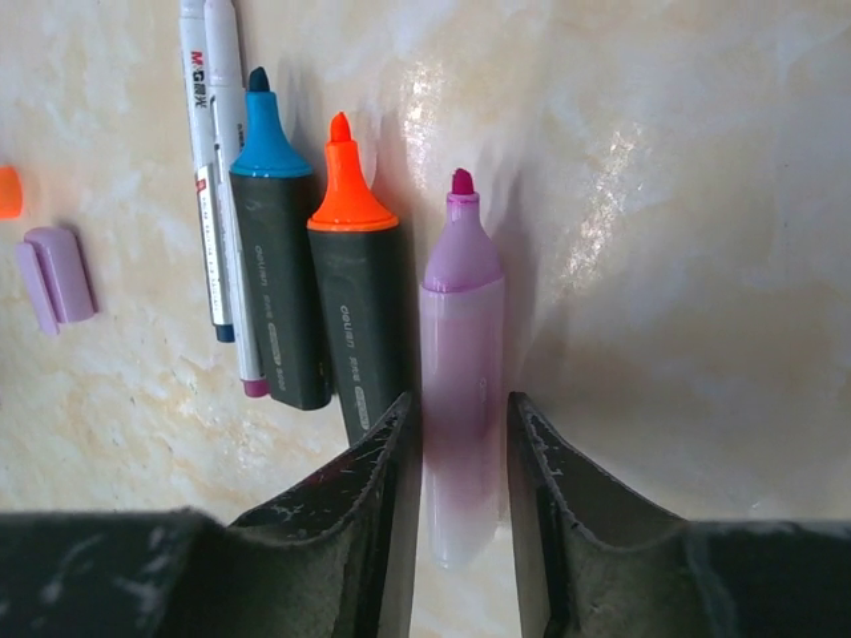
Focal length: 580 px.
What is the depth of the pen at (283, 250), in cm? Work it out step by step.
Actual size: about 9.9 cm
Edges: (256, 70), (308, 409)
Size in the image = sqrt((308 - 256)^2 + (409 - 70)^2) = 343 px
Depth = focal length * actual size / size in the image = 580 * 9.9 / 343 = 16.7 cm
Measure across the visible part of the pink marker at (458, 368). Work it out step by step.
Actual size: about 2.0 cm
Edges: (422, 368), (501, 368)
Size in the image = 501 - 422 = 79 px
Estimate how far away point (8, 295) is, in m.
0.303
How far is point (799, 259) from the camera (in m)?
0.109
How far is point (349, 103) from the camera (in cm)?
15.1
